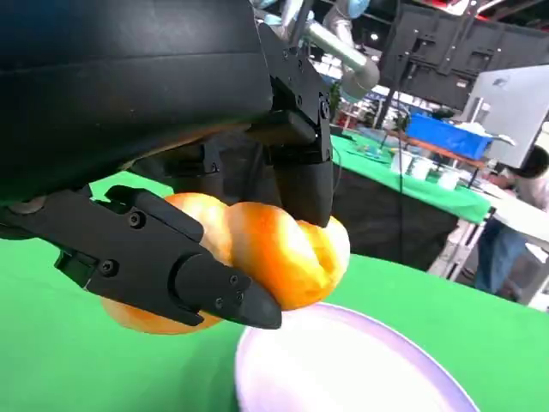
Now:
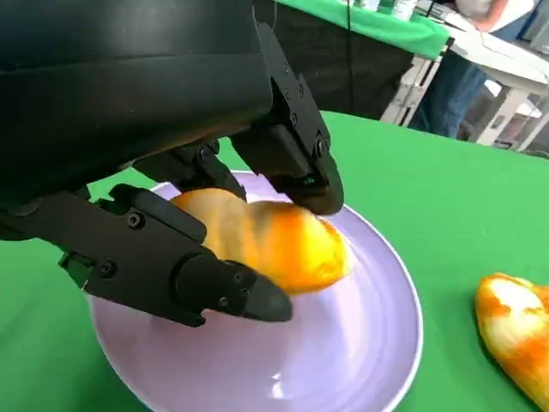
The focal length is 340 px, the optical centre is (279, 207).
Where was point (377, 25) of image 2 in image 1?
[426, 191]
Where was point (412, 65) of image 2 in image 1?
[457, 226]
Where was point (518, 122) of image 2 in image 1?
out of view
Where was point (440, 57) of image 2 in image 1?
[484, 223]
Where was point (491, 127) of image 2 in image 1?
[541, 292]
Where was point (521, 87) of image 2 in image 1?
out of view
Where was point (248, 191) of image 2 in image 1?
[334, 323]
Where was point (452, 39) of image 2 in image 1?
[494, 209]
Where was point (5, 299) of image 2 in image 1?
[159, 381]
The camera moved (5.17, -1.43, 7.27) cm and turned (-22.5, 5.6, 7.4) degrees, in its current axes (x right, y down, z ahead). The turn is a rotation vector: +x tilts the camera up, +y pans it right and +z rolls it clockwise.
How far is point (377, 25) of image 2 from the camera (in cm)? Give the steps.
In image 1: (426, 191)
Lens distortion: small
Without the rotation = (426, 191) rotated by (22.5, -5.6, -7.4) degrees = (389, 32)
Shift in x = 389 − 377 = 12 px
Pixels from centre = 389 − 279 = 110 px
Depth = (focal length × move right − pixels from centre × move ahead) ÷ shift = (340 × 5.17 − 110 × 7.27) ÷ 12 = (1757.8 − 799.7) ÷ 12 = 958.1 ÷ 12 = 79.8 cm
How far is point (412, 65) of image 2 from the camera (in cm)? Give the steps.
In image 1: (457, 226)
Lens distortion: small
Without the rotation = (457, 226) rotated by (22.5, -5.6, -7.4) degrees = (419, 68)
Shift in x = 419 − 412 = 7 px, too small to triangulate
Depth ≈ 87.3 cm
